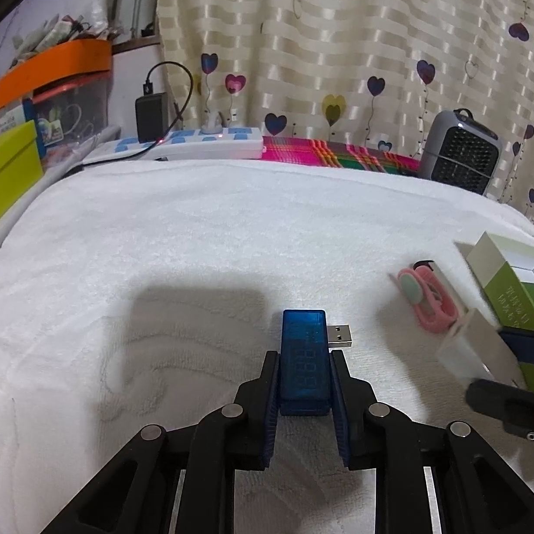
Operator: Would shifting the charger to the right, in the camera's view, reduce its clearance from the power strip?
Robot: no
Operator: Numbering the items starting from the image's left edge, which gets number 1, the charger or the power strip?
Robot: the power strip
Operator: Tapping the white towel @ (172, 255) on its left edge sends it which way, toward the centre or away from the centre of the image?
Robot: toward the centre
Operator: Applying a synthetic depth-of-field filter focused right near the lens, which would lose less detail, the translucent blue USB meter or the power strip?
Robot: the translucent blue USB meter
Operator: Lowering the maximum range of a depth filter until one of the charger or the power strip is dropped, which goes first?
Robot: the power strip
